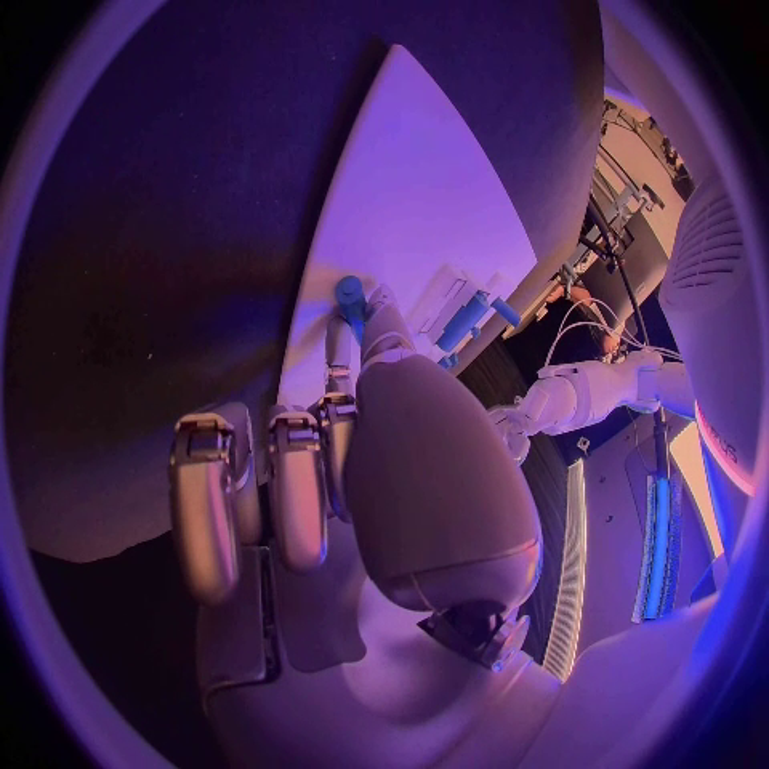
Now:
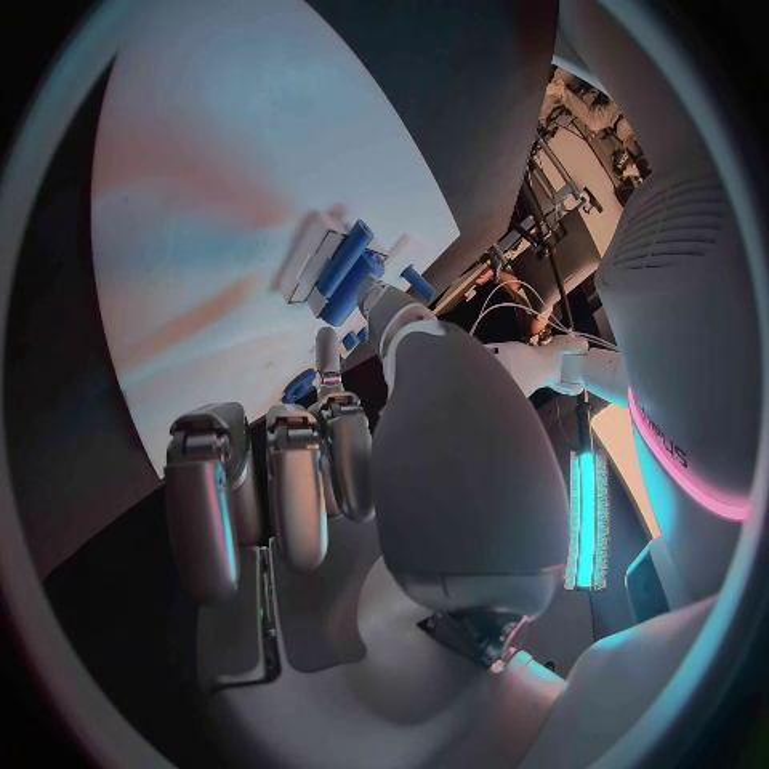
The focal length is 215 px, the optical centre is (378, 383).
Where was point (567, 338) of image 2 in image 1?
[642, 354]
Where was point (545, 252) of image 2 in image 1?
[615, 264]
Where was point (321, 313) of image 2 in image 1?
[437, 340]
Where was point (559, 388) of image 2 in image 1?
[636, 406]
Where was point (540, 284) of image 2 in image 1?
[612, 298]
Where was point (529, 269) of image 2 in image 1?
[600, 283]
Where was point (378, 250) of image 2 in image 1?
[483, 289]
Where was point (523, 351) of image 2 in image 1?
[600, 370]
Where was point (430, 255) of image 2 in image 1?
[513, 284]
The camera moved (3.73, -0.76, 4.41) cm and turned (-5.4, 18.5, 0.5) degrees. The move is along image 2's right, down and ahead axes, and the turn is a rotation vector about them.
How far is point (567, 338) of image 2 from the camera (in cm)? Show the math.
Same point in image 1: (642, 354)
Lens distortion: too large to triangulate
Depth: about 38.8 cm
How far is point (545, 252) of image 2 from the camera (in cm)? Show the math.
Same point in image 1: (615, 264)
Lens distortion: too large to triangulate
Depth: about 59.7 cm
